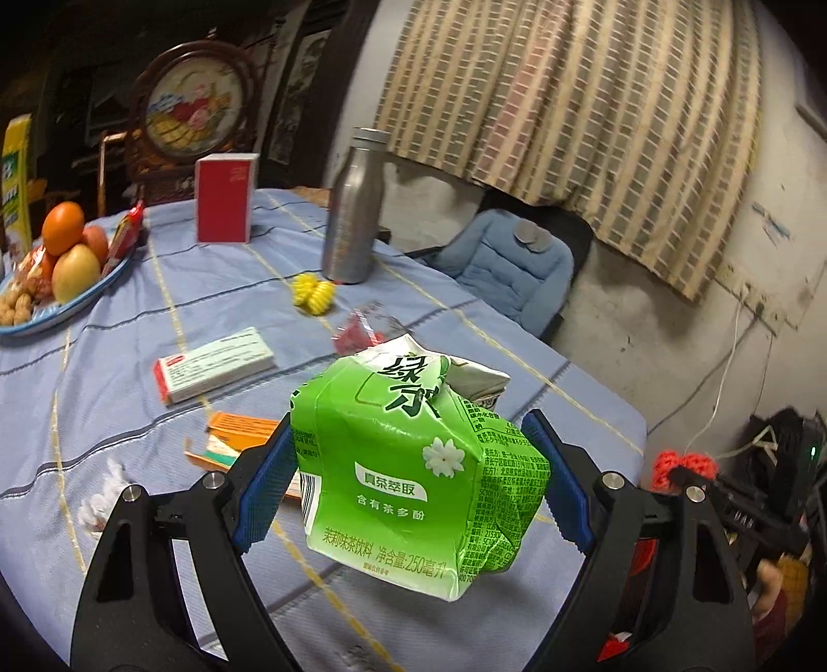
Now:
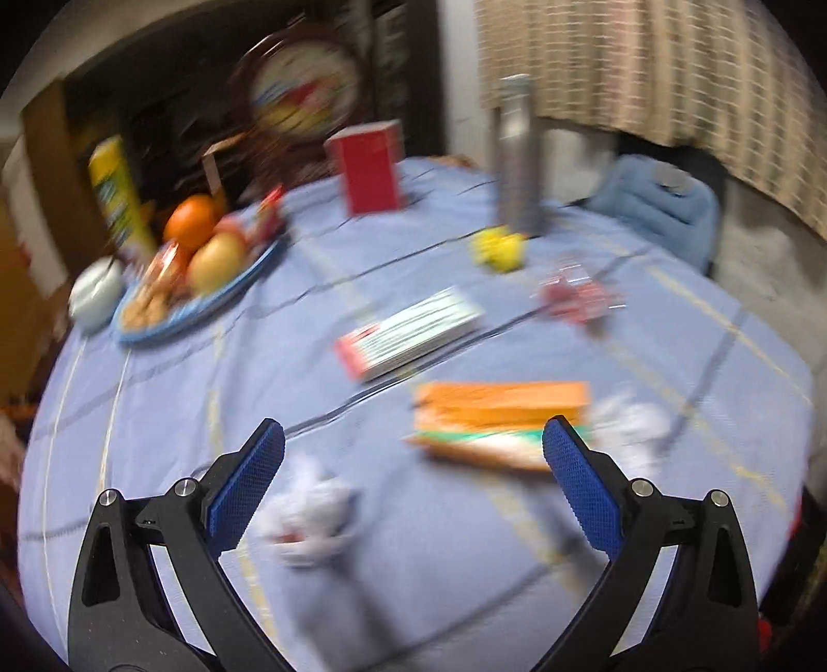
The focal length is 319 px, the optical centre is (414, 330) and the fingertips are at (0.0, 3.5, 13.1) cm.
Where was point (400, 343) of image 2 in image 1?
[201, 373]
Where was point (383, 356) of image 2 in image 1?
[184, 383]
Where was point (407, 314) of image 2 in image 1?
[211, 347]
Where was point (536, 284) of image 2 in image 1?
[336, 330]
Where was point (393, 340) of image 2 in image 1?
[195, 370]
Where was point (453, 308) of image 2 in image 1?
[248, 347]
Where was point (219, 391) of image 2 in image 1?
[60, 397]
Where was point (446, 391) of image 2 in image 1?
[228, 421]
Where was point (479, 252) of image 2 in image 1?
[296, 294]
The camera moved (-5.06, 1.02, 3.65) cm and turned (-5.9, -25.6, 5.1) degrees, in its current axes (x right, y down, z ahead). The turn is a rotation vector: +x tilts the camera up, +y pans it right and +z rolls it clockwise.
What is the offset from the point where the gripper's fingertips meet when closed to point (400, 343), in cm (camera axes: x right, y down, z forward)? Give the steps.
Same point in image 1: (201, 373)
Lens distortion: too large to triangulate
Estimated depth ~ 23.5 cm
Right of the camera = (x - centre x) * depth / focal length = (400 - 414) * 23.5 / 319 = -1.0 cm
Down from the camera = (y - centre y) * depth / focal length = (343 - 330) * 23.5 / 319 = 1.0 cm
From the fingertips = (right, down, depth) - fingertips = (-1.0, 1.0, 23.5) - (0.0, 3.5, 13.1) = (-1.0, -2.5, 10.4) cm
Would the fingertips close on that exact spot? no
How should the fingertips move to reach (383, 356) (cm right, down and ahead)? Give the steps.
Same point in image 1: (184, 383)
Lens distortion: too large to triangulate
Estimated depth ~ 22.9 cm
Right of the camera = (x - centre x) * depth / focal length = (383 - 414) * 22.9 / 319 = -2.2 cm
Down from the camera = (y - centre y) * depth / focal length = (356 - 330) * 22.9 / 319 = 1.9 cm
From the fingertips = (right, down, depth) - fingertips = (-2.2, 1.9, 22.9) - (0.0, 3.5, 13.1) = (-2.2, -1.6, 9.8) cm
Would the fingertips close on that exact spot? no
